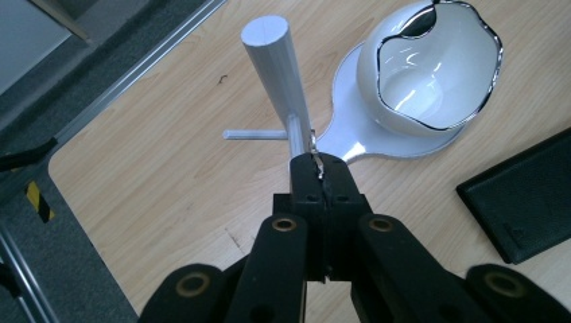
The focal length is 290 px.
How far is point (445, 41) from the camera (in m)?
0.32
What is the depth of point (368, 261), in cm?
6.7
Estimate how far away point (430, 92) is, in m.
0.35
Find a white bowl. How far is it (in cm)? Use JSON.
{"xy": [428, 63], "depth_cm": 34.2}
